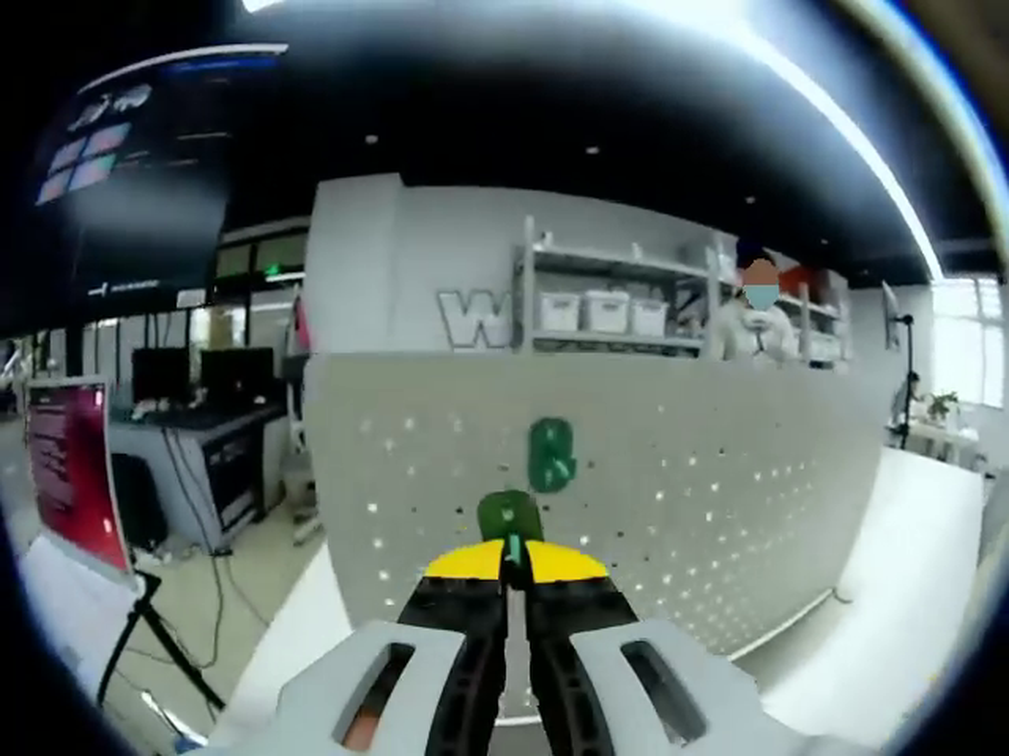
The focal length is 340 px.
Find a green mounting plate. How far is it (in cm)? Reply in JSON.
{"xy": [551, 454], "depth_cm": 18.5}
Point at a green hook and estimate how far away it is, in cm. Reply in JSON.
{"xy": [511, 515], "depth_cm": 11.9}
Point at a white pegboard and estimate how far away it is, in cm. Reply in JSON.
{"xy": [664, 473], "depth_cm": 19.6}
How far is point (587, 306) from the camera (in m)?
2.132
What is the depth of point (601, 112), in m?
1.644
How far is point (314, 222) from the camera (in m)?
2.230
